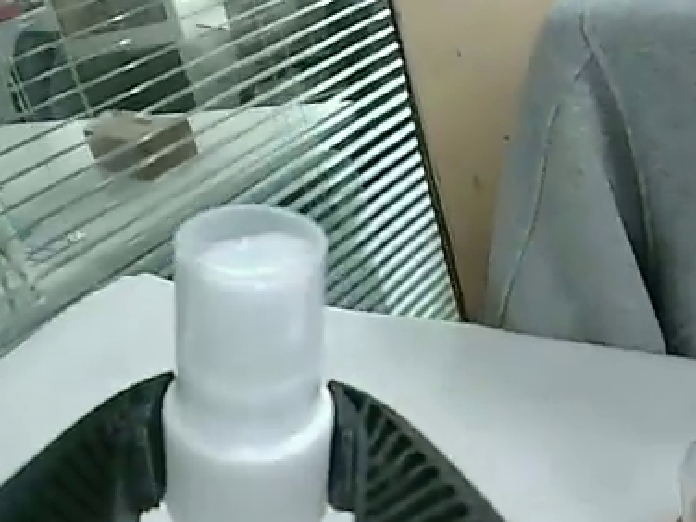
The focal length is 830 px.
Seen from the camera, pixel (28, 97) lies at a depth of 75.6 cm.
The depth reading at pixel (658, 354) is 46.8 cm.
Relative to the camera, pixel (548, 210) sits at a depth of 50.6 cm.
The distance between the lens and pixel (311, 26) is 101.8 cm.
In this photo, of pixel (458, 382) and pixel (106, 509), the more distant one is pixel (458, 382).
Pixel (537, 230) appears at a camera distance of 52.0 cm.
